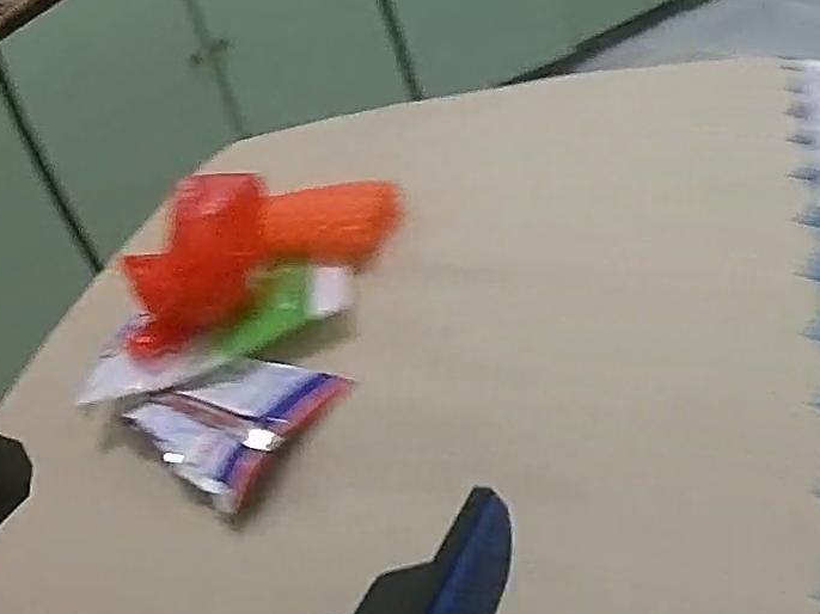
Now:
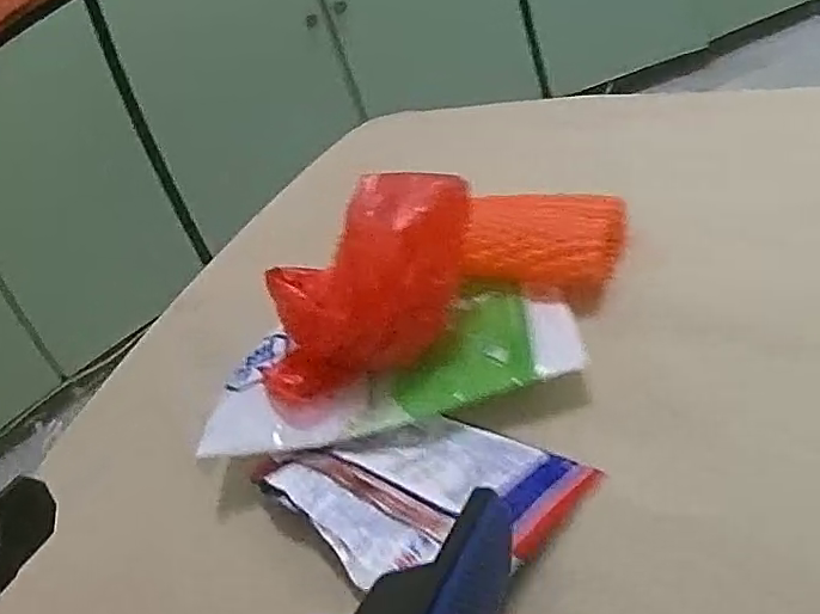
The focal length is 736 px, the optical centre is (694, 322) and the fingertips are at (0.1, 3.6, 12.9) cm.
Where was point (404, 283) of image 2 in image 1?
[216, 256]
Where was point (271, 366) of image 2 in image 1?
[132, 335]
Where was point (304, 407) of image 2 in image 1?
[155, 362]
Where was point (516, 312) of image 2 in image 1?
[305, 275]
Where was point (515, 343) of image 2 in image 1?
[301, 296]
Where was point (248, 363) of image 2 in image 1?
[116, 337]
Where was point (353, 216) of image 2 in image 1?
[179, 209]
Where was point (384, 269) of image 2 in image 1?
[202, 247]
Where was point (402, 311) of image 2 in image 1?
[217, 278]
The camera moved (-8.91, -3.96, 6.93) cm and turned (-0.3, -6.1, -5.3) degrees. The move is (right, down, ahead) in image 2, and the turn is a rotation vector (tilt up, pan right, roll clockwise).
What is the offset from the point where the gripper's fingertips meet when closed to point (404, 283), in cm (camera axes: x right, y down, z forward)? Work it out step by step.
Same point in image 1: (216, 256)
Lens distortion: too large to triangulate
Estimated depth: about 25.3 cm
Right of the camera: about -10.6 cm
Down from the camera: about -1.4 cm
From the fingertips = (right, down, depth) - fingertips = (-10.6, -1.4, 25.3) - (0.1, 3.6, 12.9) = (-10.7, -5.0, 12.4) cm
Would closing now pinch that exact spot? no
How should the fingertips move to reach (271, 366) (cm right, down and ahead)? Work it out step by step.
Same point in image 1: (132, 335)
Lens distortion: too large to triangulate
Estimated depth: about 27.3 cm
Right of the camera: about -17.8 cm
Down from the camera: about 1.8 cm
From the fingertips = (right, down, depth) - fingertips = (-17.8, 1.8, 27.3) - (0.1, 3.6, 12.9) = (-17.9, -1.8, 14.4) cm
Would closing now pinch that exact spot? no
